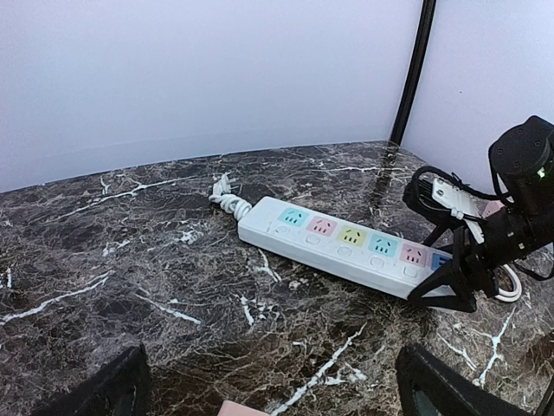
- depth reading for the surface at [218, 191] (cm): 48
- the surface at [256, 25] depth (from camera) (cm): 53
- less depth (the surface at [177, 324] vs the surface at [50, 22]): surface at [177, 324]
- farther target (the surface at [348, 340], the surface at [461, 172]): surface at [461, 172]
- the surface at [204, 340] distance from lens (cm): 28
